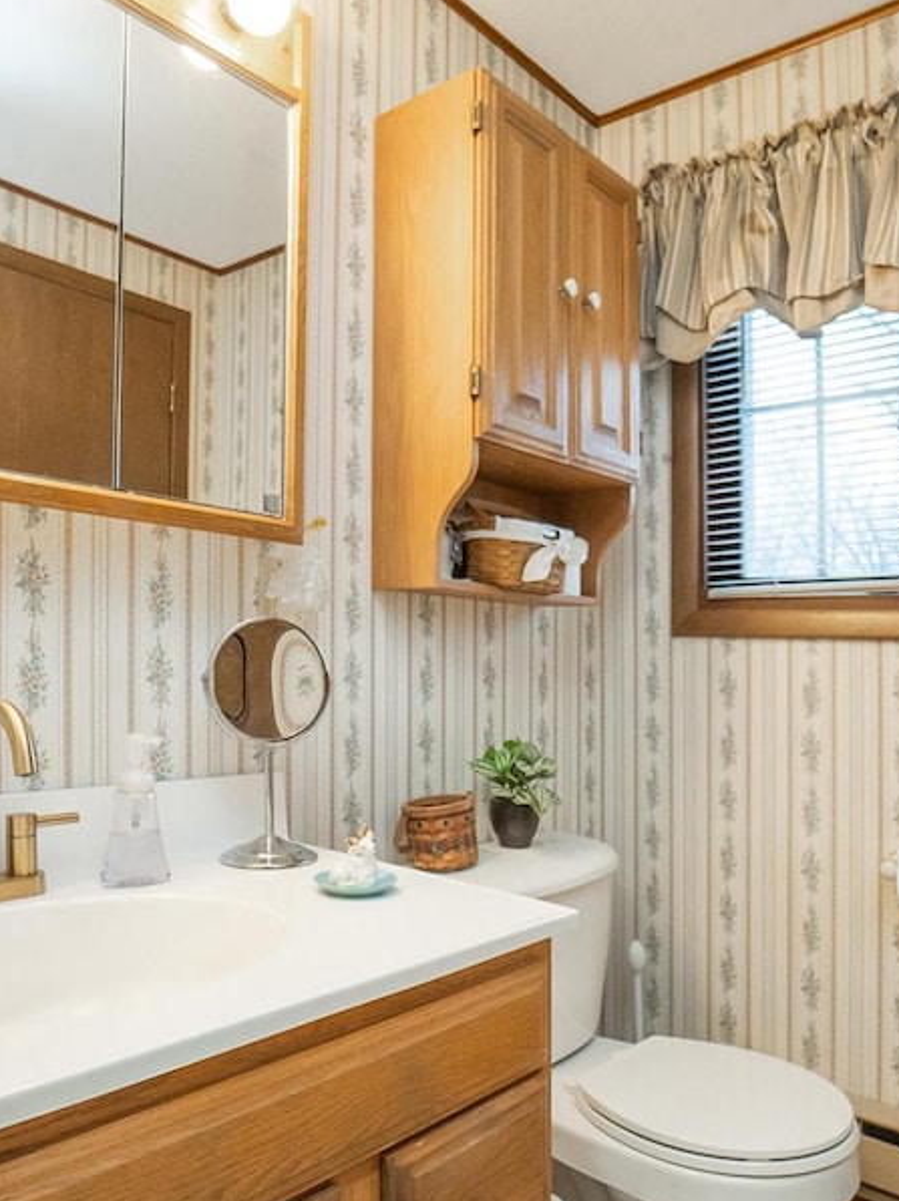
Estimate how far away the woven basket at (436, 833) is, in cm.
164.9
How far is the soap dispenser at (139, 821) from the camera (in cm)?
117.8
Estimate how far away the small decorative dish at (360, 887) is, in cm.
113.3
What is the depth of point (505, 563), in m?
1.759
